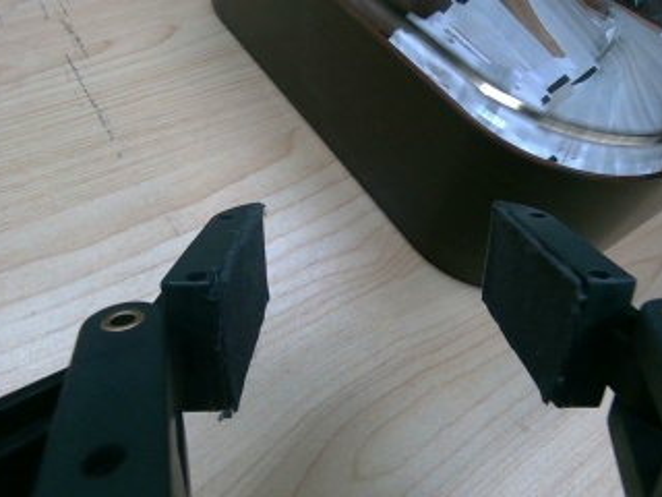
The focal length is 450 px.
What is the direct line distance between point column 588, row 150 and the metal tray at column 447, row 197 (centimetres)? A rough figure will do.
5 cm.
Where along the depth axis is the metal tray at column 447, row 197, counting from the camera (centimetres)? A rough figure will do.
14 cm.
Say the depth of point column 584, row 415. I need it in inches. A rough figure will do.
6 in.
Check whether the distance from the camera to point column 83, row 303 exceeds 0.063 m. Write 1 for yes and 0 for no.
1
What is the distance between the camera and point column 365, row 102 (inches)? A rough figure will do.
6 in.
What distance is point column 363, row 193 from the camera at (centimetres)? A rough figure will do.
18 cm.
